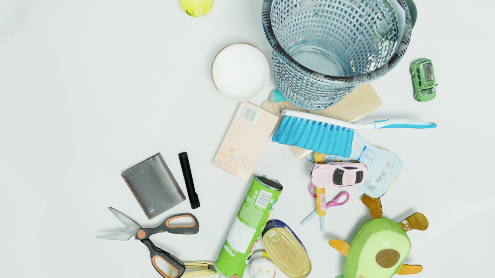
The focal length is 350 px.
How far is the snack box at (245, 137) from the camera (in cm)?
75.3
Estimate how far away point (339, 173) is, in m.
0.717
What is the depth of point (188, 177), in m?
0.775
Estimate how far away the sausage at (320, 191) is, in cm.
77.0
